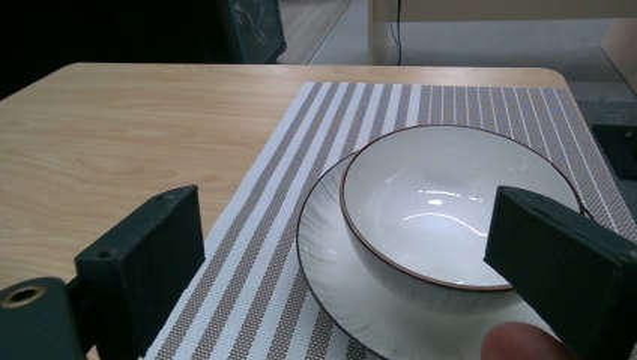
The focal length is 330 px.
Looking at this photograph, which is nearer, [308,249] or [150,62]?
[308,249]

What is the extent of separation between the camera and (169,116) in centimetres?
41.8

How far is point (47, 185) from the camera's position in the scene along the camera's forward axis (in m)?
0.344

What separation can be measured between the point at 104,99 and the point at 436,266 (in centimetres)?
50.6

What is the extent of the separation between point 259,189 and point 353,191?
0.128 meters

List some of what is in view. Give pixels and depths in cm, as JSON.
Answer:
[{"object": "grey-and-white striped mat", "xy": [301, 150], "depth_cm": 33.2}, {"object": "white plate", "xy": [331, 263], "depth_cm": 22.0}]

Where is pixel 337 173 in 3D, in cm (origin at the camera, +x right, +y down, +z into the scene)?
(1.5, -0.5, 25.7)

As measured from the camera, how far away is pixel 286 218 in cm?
26.9

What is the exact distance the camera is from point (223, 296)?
0.225 m

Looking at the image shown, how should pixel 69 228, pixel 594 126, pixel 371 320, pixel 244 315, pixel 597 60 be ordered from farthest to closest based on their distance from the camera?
pixel 597 60 → pixel 594 126 → pixel 69 228 → pixel 244 315 → pixel 371 320

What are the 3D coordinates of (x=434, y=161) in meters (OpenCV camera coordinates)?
(0.078, -0.012, 0.218)

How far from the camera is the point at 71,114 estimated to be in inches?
17.99

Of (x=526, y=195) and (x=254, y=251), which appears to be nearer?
(x=526, y=195)

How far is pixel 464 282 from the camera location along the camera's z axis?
0.664 feet

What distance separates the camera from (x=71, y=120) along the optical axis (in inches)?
17.50

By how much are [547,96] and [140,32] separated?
58.40 inches

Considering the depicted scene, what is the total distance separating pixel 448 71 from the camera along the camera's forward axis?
0.416 metres

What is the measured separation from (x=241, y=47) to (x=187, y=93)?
1.213 m
